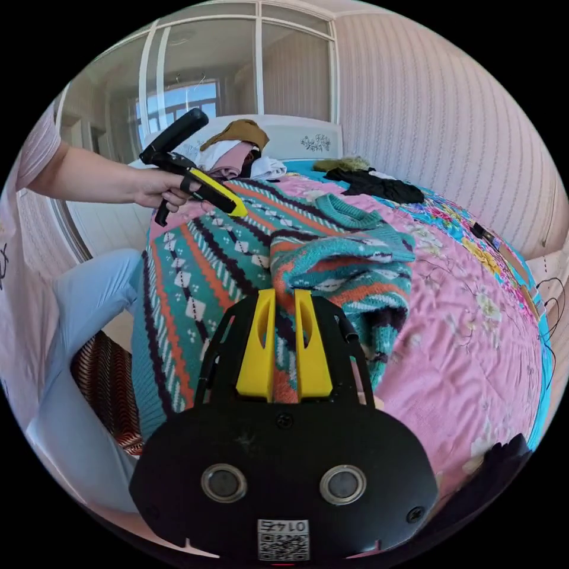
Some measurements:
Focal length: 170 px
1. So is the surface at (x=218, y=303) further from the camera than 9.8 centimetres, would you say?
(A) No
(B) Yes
(B)
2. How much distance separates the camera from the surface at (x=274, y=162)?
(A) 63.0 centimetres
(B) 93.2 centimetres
(A)
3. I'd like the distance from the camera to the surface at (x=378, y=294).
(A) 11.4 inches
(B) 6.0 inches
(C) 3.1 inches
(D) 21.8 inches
(B)
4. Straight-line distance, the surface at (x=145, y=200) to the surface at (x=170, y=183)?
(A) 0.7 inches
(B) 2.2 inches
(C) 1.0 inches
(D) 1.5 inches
(B)
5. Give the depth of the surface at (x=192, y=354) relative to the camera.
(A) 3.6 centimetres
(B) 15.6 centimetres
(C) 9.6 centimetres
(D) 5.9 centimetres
(B)
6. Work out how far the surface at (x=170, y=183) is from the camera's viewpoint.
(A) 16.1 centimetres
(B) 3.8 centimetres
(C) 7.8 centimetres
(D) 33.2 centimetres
(A)
